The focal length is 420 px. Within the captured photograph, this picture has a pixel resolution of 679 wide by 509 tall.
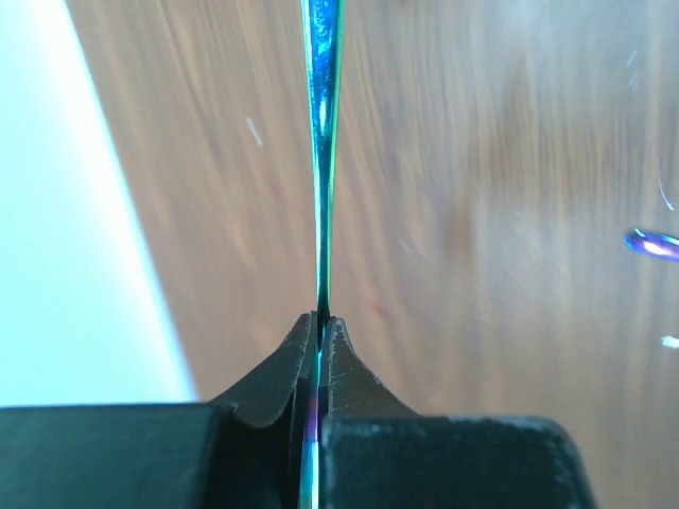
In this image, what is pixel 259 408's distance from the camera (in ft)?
0.231

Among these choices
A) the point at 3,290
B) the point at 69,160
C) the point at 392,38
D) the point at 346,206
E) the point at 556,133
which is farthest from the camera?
the point at 69,160

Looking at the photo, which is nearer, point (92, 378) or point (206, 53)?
point (206, 53)

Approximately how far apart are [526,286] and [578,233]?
4.7cm

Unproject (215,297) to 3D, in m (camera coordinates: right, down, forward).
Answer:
(-0.137, 0.042, 0.435)

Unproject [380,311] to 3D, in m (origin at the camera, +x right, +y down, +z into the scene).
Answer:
(0.027, 0.043, 0.334)

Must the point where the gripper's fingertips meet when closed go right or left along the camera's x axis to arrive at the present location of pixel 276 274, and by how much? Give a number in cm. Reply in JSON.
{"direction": "left", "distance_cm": 5.6}

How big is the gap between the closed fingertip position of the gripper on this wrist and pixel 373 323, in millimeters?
198

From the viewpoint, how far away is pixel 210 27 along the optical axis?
327 millimetres

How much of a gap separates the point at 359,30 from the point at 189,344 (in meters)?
0.389

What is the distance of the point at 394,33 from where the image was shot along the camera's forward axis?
0.849ft

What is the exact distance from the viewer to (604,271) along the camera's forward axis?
24.3cm

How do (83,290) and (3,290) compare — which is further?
(83,290)

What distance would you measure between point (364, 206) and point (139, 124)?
0.845 feet

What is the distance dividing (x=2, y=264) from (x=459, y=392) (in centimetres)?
42.5

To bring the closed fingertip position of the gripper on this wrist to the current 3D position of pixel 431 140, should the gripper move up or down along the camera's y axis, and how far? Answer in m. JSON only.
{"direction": "up", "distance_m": 0.101}

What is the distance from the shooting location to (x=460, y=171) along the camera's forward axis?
266 millimetres

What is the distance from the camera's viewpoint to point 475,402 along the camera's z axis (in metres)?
0.317

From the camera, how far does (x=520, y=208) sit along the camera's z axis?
0.256 meters

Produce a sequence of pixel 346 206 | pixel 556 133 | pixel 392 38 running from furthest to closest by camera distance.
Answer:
pixel 346 206
pixel 392 38
pixel 556 133

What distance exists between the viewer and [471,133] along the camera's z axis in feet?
0.838

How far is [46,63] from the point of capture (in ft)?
1.363

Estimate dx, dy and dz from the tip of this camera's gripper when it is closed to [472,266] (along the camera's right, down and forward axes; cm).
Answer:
(9.5, -1.8, 13.5)

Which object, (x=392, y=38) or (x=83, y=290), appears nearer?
(x=392, y=38)

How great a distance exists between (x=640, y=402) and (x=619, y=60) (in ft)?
0.665

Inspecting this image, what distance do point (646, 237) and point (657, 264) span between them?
17mm

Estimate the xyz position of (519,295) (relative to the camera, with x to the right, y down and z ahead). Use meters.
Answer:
(0.115, 0.025, 0.273)
